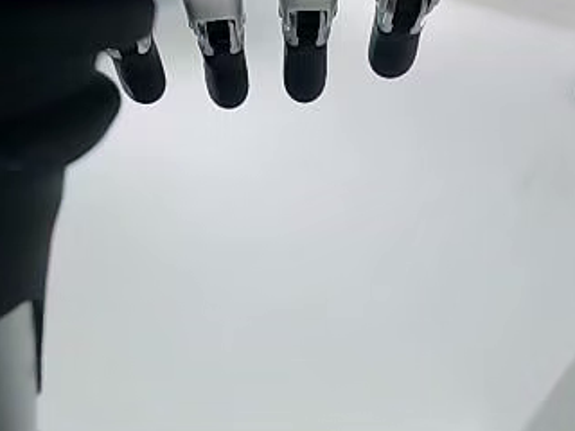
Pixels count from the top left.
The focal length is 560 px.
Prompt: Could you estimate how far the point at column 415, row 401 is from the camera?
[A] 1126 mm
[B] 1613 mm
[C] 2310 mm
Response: [A] 1126 mm

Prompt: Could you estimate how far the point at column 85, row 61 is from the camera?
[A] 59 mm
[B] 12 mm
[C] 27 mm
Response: [A] 59 mm

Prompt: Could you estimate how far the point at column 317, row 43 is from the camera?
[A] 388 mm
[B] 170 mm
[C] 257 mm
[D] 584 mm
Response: [B] 170 mm

